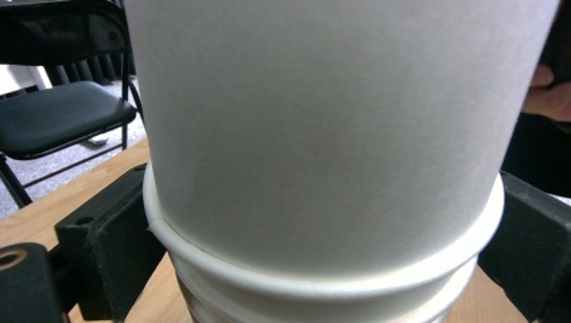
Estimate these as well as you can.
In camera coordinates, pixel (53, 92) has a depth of 105 centimetres.
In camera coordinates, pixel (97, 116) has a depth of 92 centimetres.
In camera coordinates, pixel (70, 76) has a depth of 189 centimetres.
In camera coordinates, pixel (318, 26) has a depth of 3 centimetres.
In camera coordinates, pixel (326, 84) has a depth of 4 centimetres.
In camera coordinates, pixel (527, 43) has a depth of 4 centimetres.
